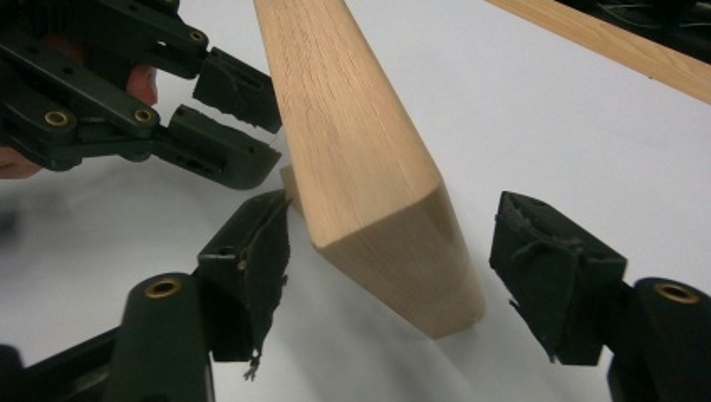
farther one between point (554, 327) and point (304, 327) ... Point (304, 327).
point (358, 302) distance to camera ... 0.181 m.
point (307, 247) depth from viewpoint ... 0.199 m.
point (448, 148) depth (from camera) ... 0.241 m.
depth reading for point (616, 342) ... 0.068 m.
